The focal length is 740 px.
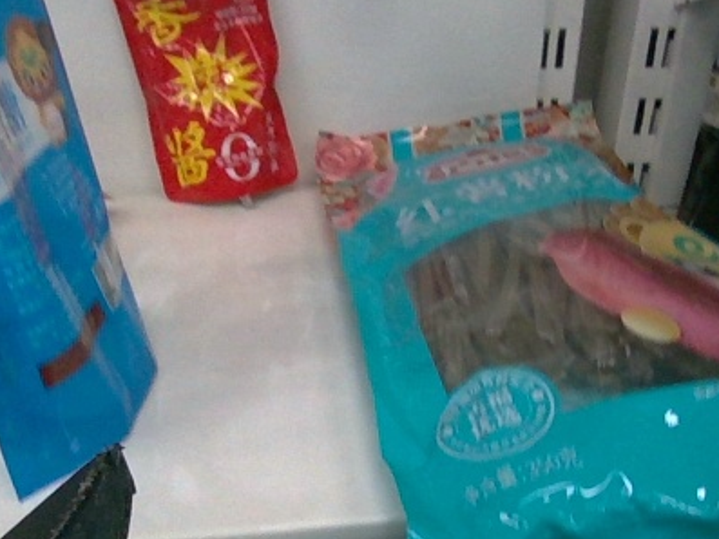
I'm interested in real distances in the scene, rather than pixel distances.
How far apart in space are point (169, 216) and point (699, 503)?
37.9 centimetres

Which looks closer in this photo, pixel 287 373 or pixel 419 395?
pixel 419 395

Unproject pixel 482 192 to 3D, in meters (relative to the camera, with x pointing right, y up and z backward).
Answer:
(0.067, 0.041, -0.402)

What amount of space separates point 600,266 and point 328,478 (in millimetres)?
145

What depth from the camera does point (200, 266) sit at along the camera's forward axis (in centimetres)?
42.2

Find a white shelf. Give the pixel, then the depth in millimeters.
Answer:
(238, 409), 299 millimeters

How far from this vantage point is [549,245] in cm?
33.1

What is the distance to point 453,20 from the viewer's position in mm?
507

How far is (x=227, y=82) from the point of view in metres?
0.488

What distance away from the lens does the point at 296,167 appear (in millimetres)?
522

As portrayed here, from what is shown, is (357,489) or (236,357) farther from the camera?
(236,357)

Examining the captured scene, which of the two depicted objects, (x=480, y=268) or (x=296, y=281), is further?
(x=296, y=281)

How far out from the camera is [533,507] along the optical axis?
0.210 meters

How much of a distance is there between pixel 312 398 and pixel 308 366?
0.026m

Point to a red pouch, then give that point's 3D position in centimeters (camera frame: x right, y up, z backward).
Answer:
(203, 66), at (-10.2, 13.3, -48.6)

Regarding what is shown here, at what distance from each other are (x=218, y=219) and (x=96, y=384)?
236 millimetres

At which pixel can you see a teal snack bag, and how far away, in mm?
[616, 353], 257 mm

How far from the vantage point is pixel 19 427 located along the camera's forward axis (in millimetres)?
246

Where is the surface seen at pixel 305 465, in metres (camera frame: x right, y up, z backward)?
(-0.021, -0.074, -0.267)

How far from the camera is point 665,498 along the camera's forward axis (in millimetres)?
210
